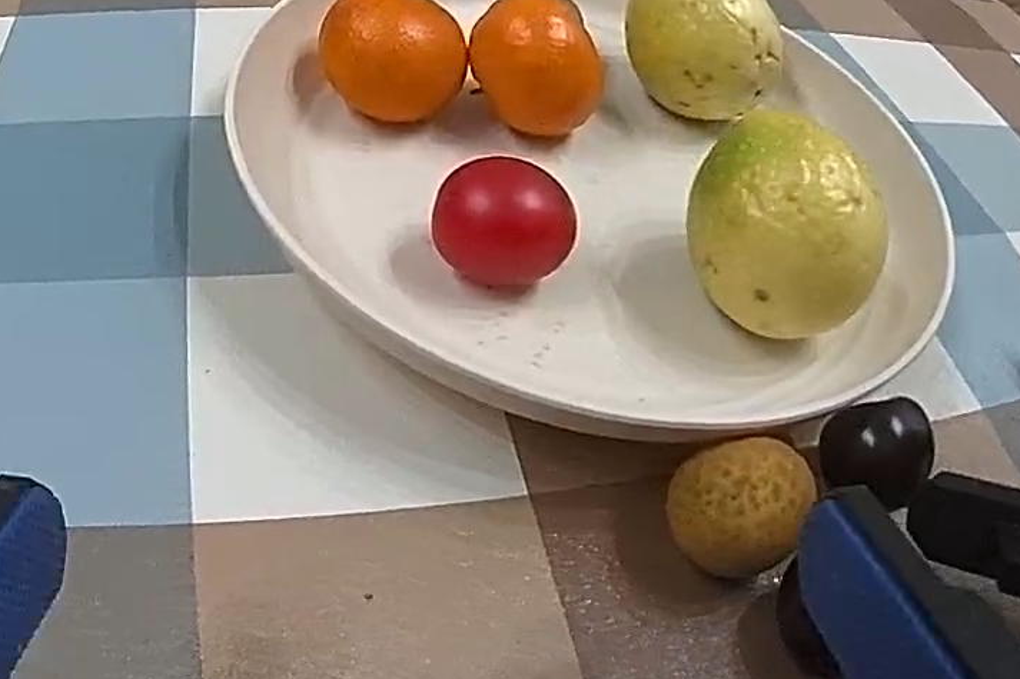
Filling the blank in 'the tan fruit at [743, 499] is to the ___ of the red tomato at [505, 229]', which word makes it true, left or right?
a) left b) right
b
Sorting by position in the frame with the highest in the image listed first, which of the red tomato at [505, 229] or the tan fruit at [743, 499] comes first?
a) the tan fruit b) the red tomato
b
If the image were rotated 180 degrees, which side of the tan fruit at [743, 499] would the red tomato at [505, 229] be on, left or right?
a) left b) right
b
